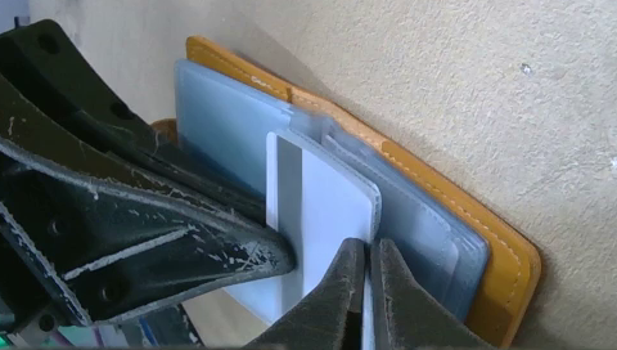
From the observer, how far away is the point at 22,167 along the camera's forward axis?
19.2 centimetres

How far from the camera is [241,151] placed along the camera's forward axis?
0.657 ft

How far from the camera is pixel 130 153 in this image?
0.644ft

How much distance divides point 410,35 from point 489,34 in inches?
1.02

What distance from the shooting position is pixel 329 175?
0.156 m

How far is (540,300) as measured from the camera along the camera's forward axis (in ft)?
0.391

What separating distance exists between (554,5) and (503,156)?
0.034 meters

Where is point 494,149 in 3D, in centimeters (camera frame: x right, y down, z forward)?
(4.3, -0.6, 12.5)

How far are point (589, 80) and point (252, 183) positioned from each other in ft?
0.405

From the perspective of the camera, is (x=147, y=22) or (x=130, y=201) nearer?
(x=130, y=201)

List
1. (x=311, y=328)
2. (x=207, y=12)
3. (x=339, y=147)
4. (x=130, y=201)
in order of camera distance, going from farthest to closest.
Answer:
1. (x=207, y=12)
2. (x=130, y=201)
3. (x=339, y=147)
4. (x=311, y=328)

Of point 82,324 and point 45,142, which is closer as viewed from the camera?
point 45,142

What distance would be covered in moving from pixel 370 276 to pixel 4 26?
0.720 metres

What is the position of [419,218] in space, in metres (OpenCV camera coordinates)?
(0.028, 0.011, 0.137)

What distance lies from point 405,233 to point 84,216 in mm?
114

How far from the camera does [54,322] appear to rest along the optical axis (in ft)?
0.677

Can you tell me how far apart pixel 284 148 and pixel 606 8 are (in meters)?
0.097

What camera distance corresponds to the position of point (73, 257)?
20.1cm

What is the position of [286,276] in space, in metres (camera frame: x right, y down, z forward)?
(-0.007, 0.035, 0.194)

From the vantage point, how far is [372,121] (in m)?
0.163

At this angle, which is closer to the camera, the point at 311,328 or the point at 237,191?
the point at 311,328

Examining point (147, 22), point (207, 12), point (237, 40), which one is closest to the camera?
point (237, 40)

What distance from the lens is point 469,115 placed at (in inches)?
5.11
